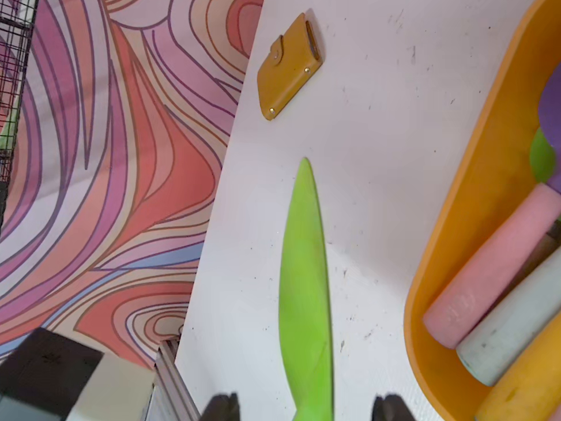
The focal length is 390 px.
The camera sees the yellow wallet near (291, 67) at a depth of 46.9 cm.
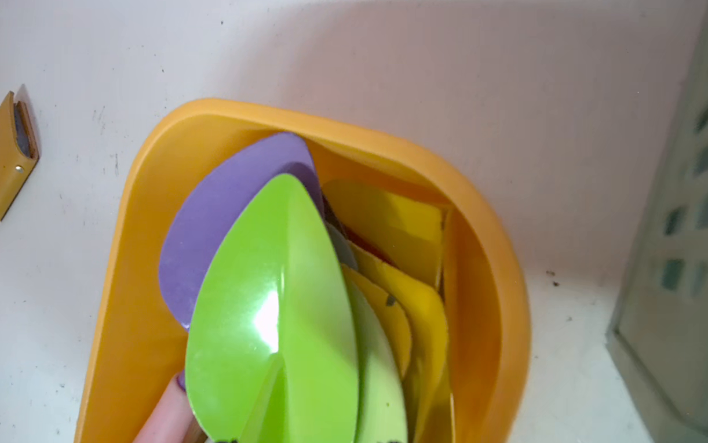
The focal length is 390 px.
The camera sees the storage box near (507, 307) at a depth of 9.6 cm.
